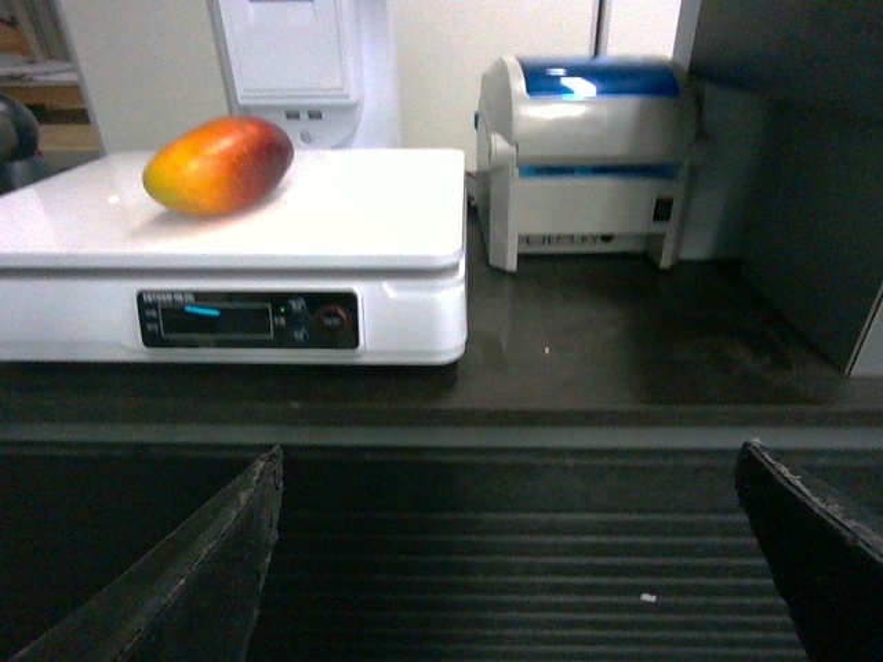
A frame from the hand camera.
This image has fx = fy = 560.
Question: would 7 inches of forward travel leave the gripper short of the white-and-blue printer
Answer: yes

Question: whats the distance gripper tips -> the scale
Tell me briefly.
Answer: 9.4 inches.

Question: In 3D, how far are the fingertips from the mango? Tell me briefly.
Answer: 12.5 inches, roughly.

Question: Looking at the image, how far left or right of the fingertips is the white-and-blue printer? Tell me briefly.
Answer: Should be 3.7 inches to the right.

